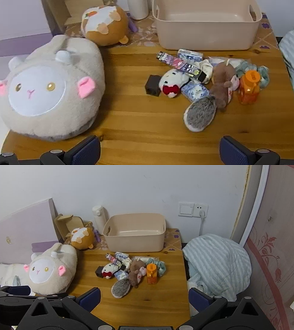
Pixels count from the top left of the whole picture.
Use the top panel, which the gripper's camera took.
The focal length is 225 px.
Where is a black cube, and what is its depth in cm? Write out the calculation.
Pixel: (152, 86)
Opposite edges: (152, 96), (153, 74)
Apparent span = √((153 − 152)² + (96 − 74)²) = 22 px
True span ≈ 5.4 cm
Distance = focal length × true span ÷ apparent span = 225 × 5.4 ÷ 22 = 55.2 cm
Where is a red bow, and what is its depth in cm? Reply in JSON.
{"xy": [170, 89], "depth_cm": 52.5}
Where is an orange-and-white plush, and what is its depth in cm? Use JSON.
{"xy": [105, 24], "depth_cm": 61.5}
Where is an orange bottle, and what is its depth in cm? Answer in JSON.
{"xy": [249, 86], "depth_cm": 47.2}
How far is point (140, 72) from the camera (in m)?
0.61
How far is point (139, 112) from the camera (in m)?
0.54
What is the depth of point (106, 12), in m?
0.63
